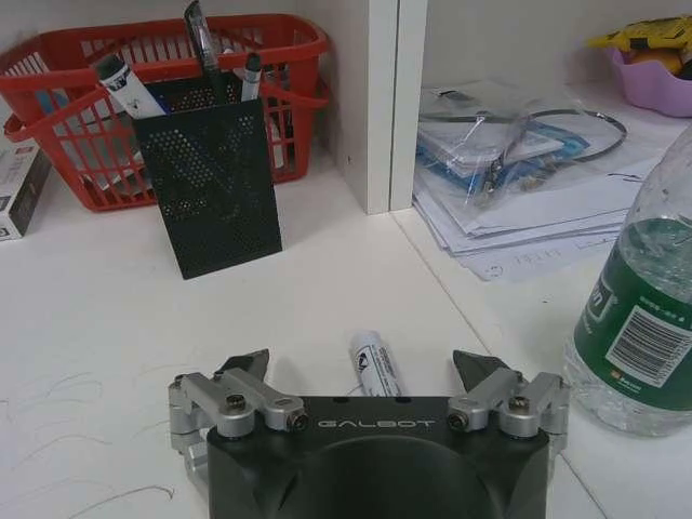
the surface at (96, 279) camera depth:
29 centimeters
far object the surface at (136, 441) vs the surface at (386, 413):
The surface at (136, 441)
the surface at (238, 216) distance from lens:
27 centimeters
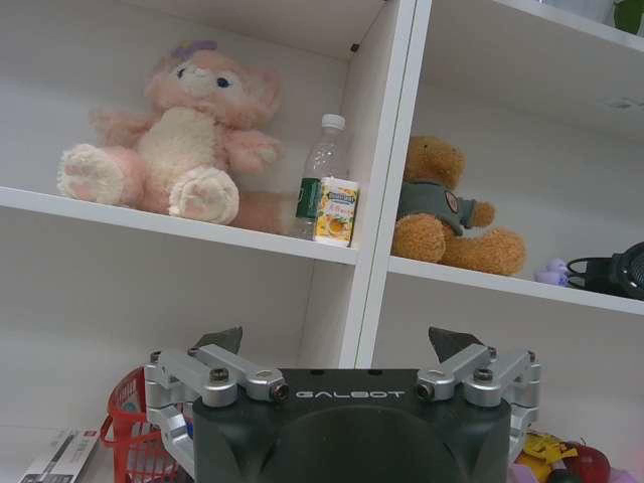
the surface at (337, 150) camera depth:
53 centimeters
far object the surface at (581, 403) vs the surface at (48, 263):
The surface at (581, 403)
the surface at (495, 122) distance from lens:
73 centimeters
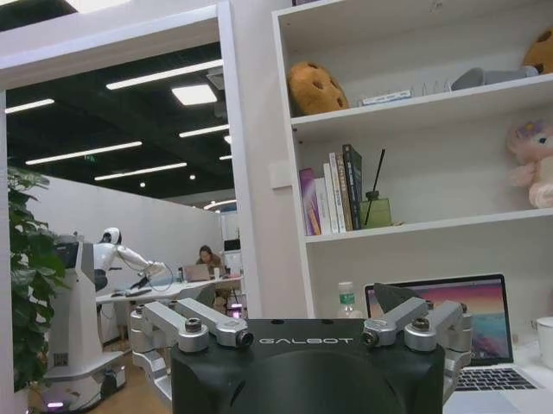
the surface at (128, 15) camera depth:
143 centimeters
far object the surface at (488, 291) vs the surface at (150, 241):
The surface at (150, 241)
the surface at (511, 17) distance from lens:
110 centimeters
